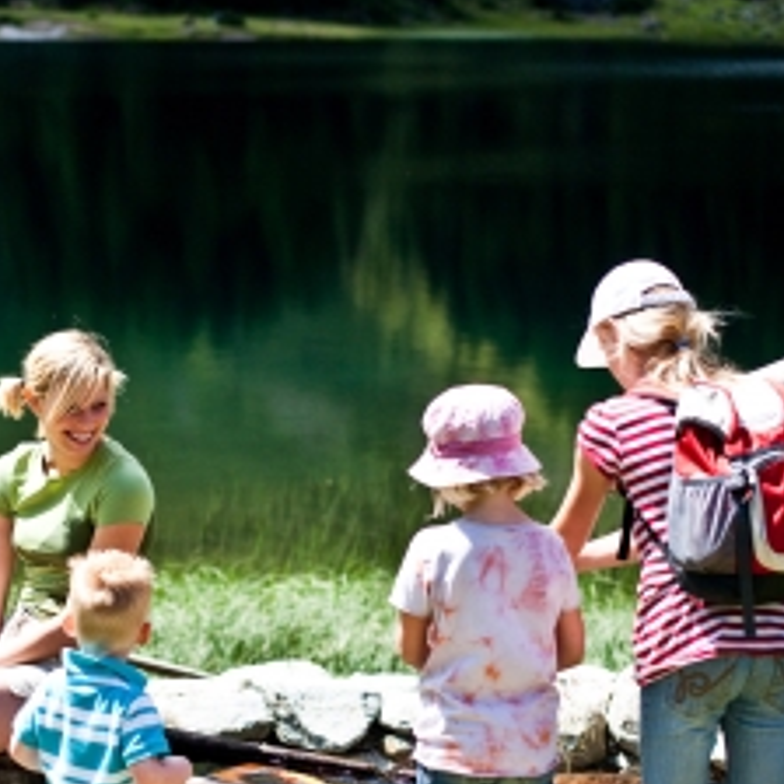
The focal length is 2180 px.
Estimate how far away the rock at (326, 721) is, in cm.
713.3
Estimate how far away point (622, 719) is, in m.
6.949
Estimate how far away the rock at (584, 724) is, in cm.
694.3
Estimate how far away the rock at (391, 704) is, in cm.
725.0
